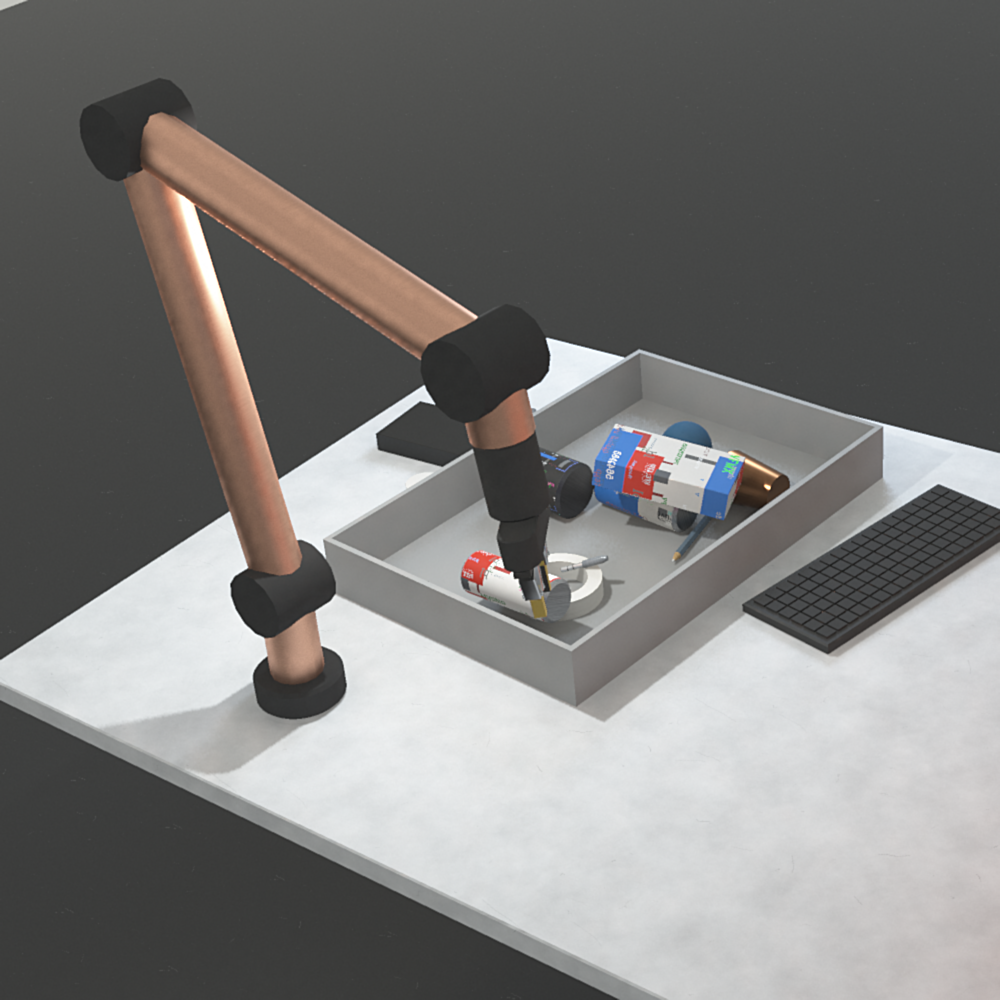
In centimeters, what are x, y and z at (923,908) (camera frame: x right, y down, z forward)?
(39.6, 38.2, 181.6)

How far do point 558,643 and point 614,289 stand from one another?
2492 mm

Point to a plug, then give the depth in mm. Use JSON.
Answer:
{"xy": [586, 563], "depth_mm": 2315}

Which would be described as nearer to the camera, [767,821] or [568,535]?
[767,821]

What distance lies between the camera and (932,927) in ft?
5.885

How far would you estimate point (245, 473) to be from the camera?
80.49 inches

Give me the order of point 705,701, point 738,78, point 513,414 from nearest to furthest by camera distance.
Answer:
point 513,414, point 705,701, point 738,78

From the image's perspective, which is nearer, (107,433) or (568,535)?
(568,535)

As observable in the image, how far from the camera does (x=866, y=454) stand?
244.2cm

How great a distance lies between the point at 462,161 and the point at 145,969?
306.5 centimetres

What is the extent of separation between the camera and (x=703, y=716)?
82.58 inches

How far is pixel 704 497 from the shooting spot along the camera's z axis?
2333 mm

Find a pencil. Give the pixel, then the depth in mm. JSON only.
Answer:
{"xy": [691, 537], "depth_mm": 2386}

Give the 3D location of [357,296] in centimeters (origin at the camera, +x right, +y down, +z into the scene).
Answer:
(-12.9, -18.4, 175.8)

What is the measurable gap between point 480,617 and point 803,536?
0.452 meters

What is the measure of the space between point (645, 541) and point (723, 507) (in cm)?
12.3

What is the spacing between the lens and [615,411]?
8.827ft

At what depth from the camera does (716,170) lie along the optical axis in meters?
5.083

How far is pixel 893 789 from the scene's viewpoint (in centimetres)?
196.5
